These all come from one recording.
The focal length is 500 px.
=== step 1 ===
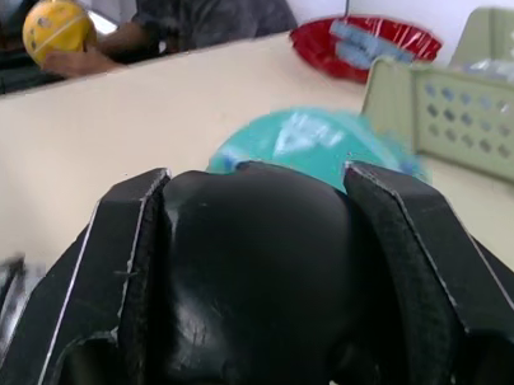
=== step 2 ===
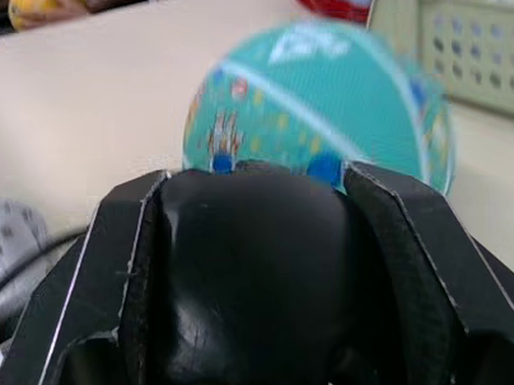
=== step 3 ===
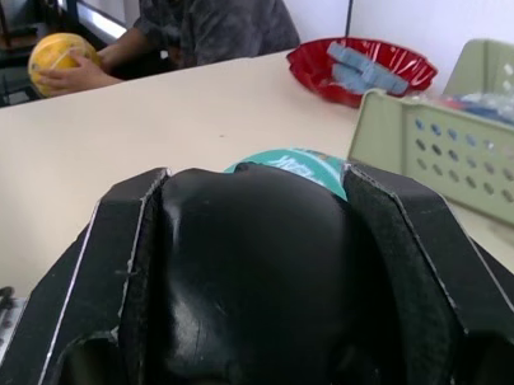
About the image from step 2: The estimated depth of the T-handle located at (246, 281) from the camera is seven centimetres.
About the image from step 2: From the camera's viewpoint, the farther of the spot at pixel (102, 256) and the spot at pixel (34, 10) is the spot at pixel (34, 10).
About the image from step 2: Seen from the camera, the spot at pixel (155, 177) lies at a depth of nine centimetres.
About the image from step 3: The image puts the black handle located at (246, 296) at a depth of seven centimetres.
